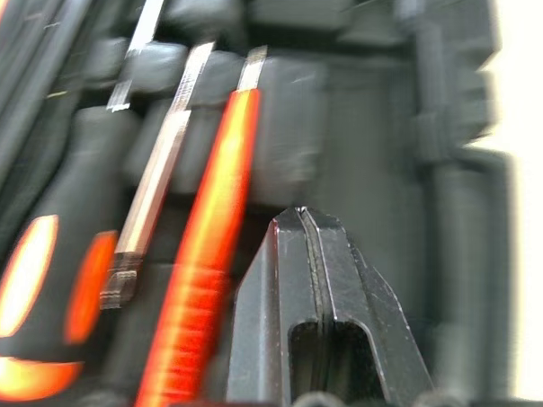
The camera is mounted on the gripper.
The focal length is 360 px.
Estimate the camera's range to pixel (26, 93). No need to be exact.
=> About 11 cm from the camera.
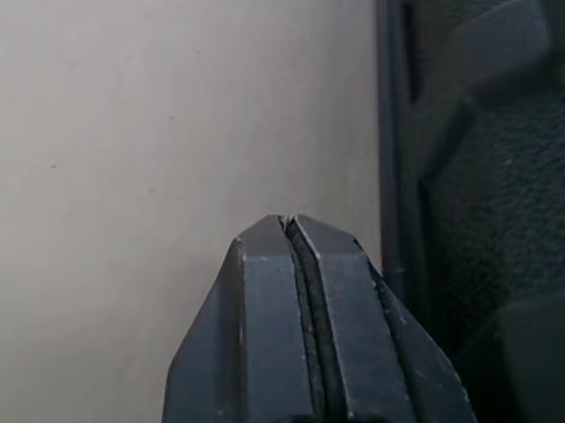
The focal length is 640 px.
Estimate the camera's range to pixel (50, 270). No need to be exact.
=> About 11 cm from the camera.
